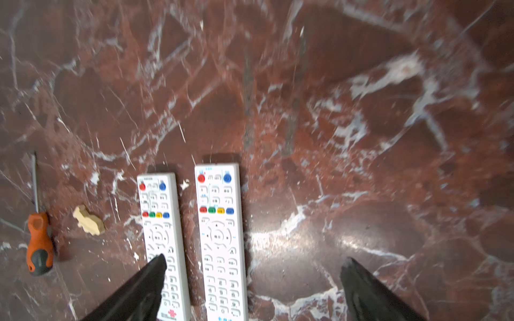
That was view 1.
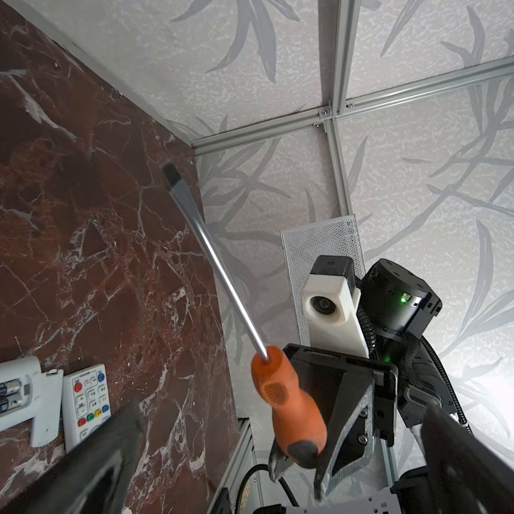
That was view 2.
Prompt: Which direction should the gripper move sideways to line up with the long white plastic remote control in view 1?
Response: left

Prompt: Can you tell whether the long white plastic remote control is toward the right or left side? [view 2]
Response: left

